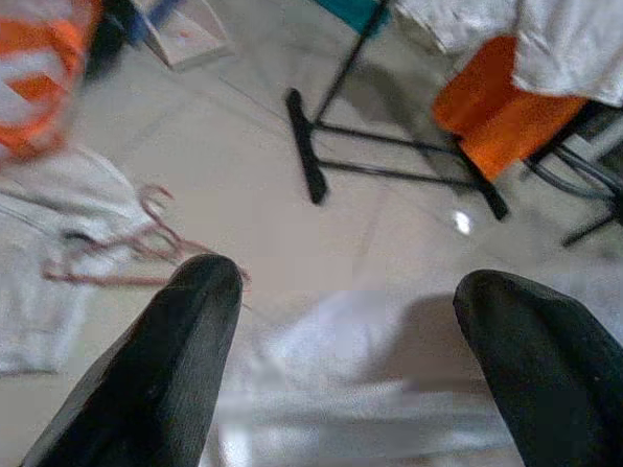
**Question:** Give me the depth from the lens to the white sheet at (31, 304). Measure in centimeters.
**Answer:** Looks like 63.6 cm.

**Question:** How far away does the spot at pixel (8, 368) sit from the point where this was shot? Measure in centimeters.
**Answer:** The camera is 58.8 cm from the spot at pixel (8, 368).

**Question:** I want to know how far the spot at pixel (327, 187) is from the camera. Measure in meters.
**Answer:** 1.043 m from the camera.

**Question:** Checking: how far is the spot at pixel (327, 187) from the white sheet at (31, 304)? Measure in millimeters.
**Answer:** Just about 651 mm.

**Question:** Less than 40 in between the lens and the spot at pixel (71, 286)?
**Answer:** yes

